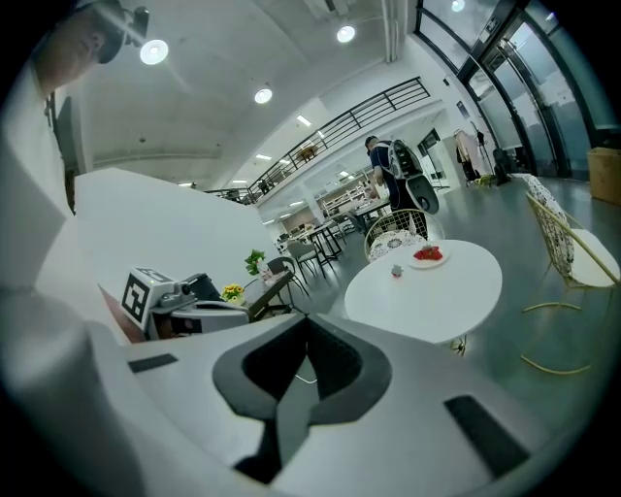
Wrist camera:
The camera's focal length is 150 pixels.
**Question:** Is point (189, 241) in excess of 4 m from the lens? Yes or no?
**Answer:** no

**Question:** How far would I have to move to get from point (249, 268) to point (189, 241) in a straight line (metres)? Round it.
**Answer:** 1.7

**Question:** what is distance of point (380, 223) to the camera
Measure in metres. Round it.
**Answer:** 1.1

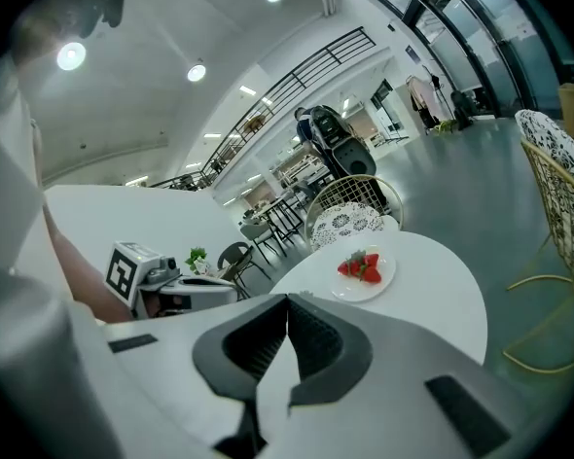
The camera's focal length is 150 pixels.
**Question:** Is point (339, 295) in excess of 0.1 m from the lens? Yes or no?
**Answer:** yes

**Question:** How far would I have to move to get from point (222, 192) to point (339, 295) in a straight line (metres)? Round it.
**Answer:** 6.1

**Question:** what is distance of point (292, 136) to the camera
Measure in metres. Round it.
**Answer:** 4.2

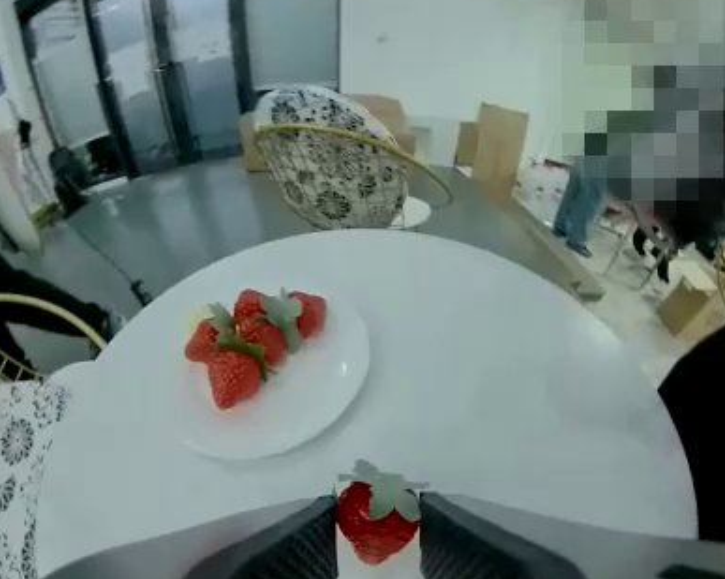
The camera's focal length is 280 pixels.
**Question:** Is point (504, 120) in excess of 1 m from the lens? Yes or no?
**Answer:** yes

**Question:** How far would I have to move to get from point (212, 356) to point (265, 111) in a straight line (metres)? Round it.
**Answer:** 0.6

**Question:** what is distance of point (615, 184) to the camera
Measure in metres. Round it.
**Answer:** 2.3

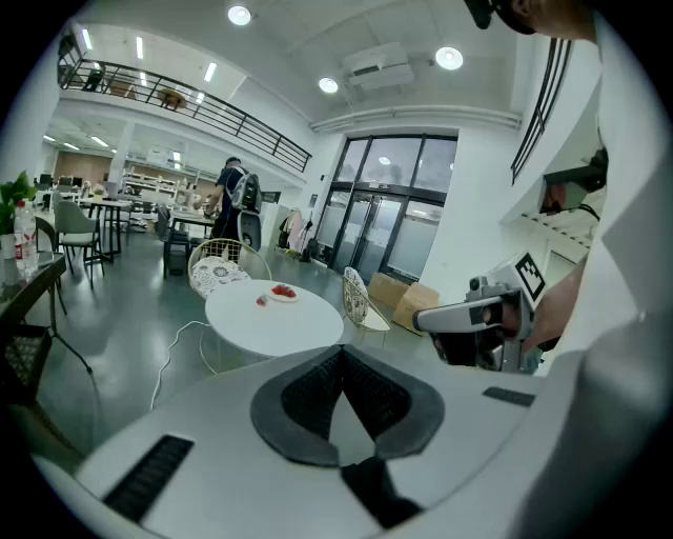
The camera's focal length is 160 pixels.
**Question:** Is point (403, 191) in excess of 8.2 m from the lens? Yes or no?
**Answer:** no

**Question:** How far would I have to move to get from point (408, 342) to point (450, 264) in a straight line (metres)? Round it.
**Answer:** 1.9

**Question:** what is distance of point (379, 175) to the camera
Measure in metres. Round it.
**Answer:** 4.0

